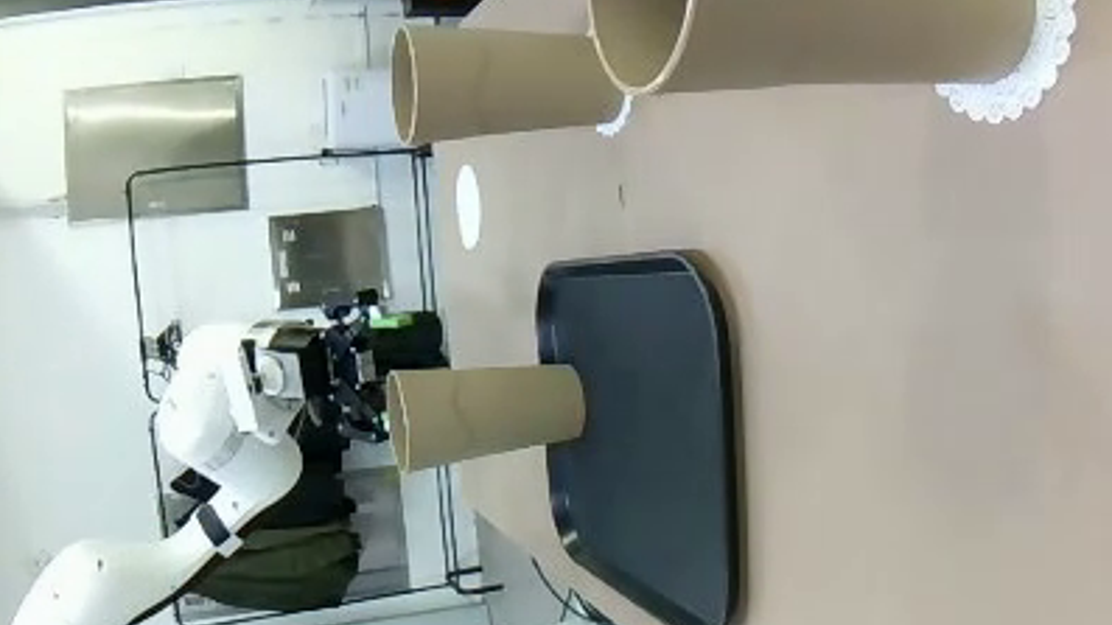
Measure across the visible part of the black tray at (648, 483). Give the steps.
True size ≈ 26.4 cm
Edge pixels: (628, 258), (654, 613)
Apparent size = √((654 - 628)² + (613 - 258)²) = 356 px
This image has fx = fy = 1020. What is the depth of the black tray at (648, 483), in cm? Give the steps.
Distance = focal length · true size / apparent size = 1020 · 26.4 / 356 = 75.6 cm
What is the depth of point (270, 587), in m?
4.249
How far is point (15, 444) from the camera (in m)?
4.186
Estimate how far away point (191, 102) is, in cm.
425.7
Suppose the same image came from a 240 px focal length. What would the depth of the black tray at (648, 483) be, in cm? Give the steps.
Distance = focal length · true size / apparent size = 240 · 26.4 / 356 = 17.8 cm
